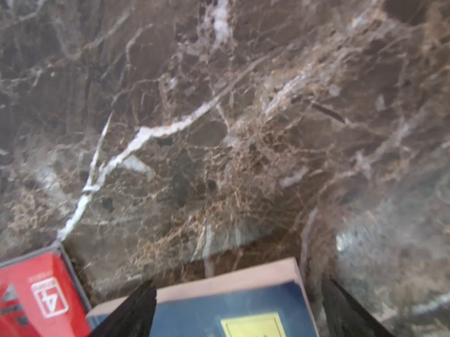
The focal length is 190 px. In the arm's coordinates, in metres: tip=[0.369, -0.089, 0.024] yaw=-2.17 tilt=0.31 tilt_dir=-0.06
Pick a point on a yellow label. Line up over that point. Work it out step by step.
Yellow label: at (257, 325)
Where the gripper would land: (235, 276)
Error right in the picture ~ 0.011 m
Error up in the picture ~ -0.020 m
Picture right, in the arm's axes = (cos(yaw), sin(yaw)) = (cos(-2.17), sin(-2.17)) = (-0.564, -0.826)
Picture up, in the arm's axes = (-sin(yaw), cos(yaw)) = (0.826, -0.564)
Move = error right * picture right + error up * picture up = 0.011 * (-0.564, -0.826) + (-0.020) * (0.826, -0.564) = (-0.023, 0.002) m
Goal = tip + move = (0.369, -0.089) + (-0.023, 0.002) = (0.346, -0.087) m
Distance to move = sqrt((-0.023)**2 + 0.002**2) = 0.023 m
Lined up already (within 0.02 m)? 0.023 >= 0.02, so no
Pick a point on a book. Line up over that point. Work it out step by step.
Book: at (251, 302)
Where the gripper would land: (235, 276)
Error right in the picture ~ 0.009 m
Error up in the picture ~ -0.007 m
Picture right, in the arm's axes = (cos(yaw), sin(yaw)) = (cos(-2.17), sin(-2.17)) = (-0.564, -0.826)
Picture up, in the arm's axes = (-sin(yaw), cos(yaw)) = (0.826, -0.564)
Move = error right * picture right + error up * picture up = 0.009 * (-0.564, -0.826) + (-0.007) * (0.826, -0.564) = (-0.011, -0.003) m
Goal = tip + move = (0.369, -0.089) + (-0.011, -0.003) = (0.358, -0.092) m
Distance to move = sqrt((-0.011)**2 + (-0.003)**2) = 0.011 m
Lined up already (within 0.02 m)? 0.011 < 0.02, so yes
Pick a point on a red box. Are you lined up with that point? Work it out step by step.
Red box: at (26, 294)
Where the gripper would land: (235, 276)
Error right in the picture ~ -0.132 m
Error up in the picture ~ -0.026 m
Picture right, in the arm's axes = (cos(yaw), sin(yaw)) = (cos(-2.17), sin(-2.17)) = (-0.564, -0.826)
Picture up, in the arm's axes = (-sin(yaw), cos(yaw)) = (0.826, -0.564)
Move = error right * picture right + error up * picture up = -0.132 * (-0.564, -0.826) + (-0.026) * (0.826, -0.564) = (0.053, 0.124) m
Goal = tip + move = (0.369, -0.089) + (0.053, 0.124) = (0.422, 0.035) m
Distance to move = sqrt(0.053**2 + 0.124**2) = 0.135 m
Lined up (within 0.02 m)? 0.135 >= 0.02, so no
